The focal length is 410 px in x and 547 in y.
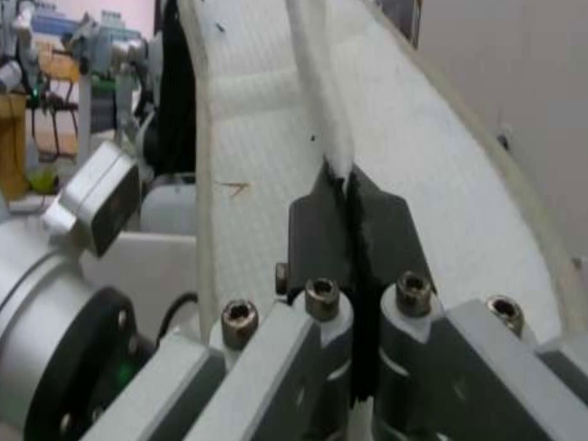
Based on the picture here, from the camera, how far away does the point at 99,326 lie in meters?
0.217

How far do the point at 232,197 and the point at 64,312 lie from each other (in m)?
0.112

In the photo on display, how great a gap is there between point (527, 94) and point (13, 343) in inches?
62.19

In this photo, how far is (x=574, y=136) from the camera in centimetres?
122.6

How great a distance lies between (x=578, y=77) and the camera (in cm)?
121.7

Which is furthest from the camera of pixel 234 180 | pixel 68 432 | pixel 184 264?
pixel 184 264

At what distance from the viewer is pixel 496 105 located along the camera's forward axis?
1.565 m

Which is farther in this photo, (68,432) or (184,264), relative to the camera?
(184,264)

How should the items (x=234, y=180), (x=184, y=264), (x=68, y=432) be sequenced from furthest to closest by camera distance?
(x=184, y=264)
(x=68, y=432)
(x=234, y=180)

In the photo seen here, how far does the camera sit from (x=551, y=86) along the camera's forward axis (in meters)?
1.310

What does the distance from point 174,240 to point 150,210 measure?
0.502 metres

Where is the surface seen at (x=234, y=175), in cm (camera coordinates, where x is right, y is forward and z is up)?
(-2.5, 17.5, 1.4)

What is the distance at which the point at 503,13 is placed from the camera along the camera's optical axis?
1541 millimetres

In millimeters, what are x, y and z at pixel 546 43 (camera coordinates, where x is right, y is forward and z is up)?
(845, 1337, 444)

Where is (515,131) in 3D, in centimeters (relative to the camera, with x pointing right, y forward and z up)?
(80.0, 146.5, 24.4)

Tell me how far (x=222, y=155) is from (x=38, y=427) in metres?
0.136

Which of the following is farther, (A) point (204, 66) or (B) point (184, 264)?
(B) point (184, 264)

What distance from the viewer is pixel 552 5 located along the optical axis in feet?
4.309

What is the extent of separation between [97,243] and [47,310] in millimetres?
44

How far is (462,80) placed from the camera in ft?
5.824

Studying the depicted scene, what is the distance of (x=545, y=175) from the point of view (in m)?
1.327

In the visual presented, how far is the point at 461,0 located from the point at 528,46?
0.480 meters
